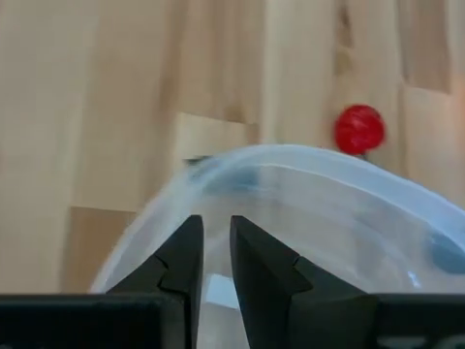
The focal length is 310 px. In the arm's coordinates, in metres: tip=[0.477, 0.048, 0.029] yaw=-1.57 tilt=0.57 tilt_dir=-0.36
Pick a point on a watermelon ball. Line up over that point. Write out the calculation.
Watermelon ball: pixel (359, 125)
Spot straight below the gripper: (197, 232)
Offset right in the picture ≈ 0.087 m
Offset up in the picture ≈ 0.056 m
Picture right, in the arm's axes = (cos(yaw), sin(yaw)) = (cos(-1.57), sin(-1.57)) = (0.001, -1.000)
Picture up, in the arm's axes = (-sin(yaw), cos(yaw)) = (1.000, 0.001)
Move = offset right × picture right + offset up × picture up = 0.087 × (0.001, -1.000) + 0.056 × (1.000, 0.001) = (0.056, -0.087) m
Target = tip + move = (0.477, 0.048) + (0.056, -0.087) = (0.533, -0.039) m
Distance to move = √(0.056² + (-0.087)²) = 0.103 m
Already lined up (within 0.02 m)? 0.103 ≥ 0.02, so no
